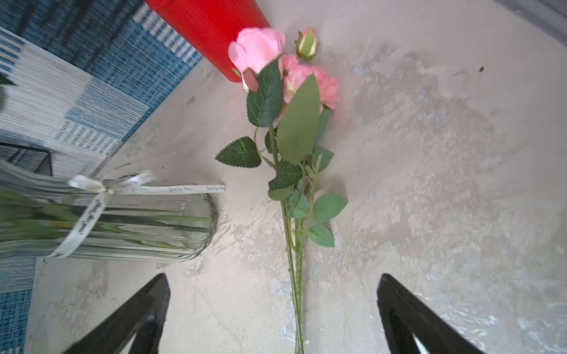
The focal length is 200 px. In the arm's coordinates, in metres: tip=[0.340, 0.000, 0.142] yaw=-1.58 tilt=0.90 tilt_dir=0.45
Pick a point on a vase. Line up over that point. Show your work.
Vase: pixel (146, 227)
Going straight down, the gripper lands at: (342, 265)
Gap right in the picture ≈ -0.186 m
Gap up in the picture ≈ 0.033 m
Picture right, in the arm's axes = (cos(yaw), sin(yaw)) = (cos(-1.58), sin(-1.58)) = (-0.009, -1.000)
Picture up, in the arm's axes = (-sin(yaw), cos(yaw)) = (1.000, -0.009)
Move = gap right × picture right + gap up × picture up = -0.186 × (-0.009, -1.000) + 0.033 × (1.000, -0.009) = (0.035, 0.186) m
Target = tip + move = (0.340, 0.000) + (0.035, 0.186) = (0.375, 0.186) m
Distance to move = √(0.035² + 0.186²) = 0.189 m
Already lined up (within 0.02 m)? 0.189 ≥ 0.02, so no
